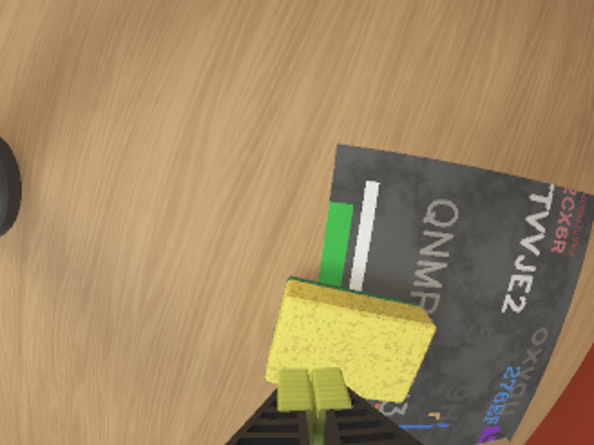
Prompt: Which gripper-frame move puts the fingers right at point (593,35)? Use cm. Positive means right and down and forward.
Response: (+23.8, -19.7, +10.5)

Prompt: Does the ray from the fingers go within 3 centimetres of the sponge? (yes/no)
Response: no

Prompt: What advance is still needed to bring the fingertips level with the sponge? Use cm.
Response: 8.9

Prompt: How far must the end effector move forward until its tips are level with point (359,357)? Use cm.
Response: 8.9

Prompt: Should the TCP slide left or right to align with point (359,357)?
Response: right

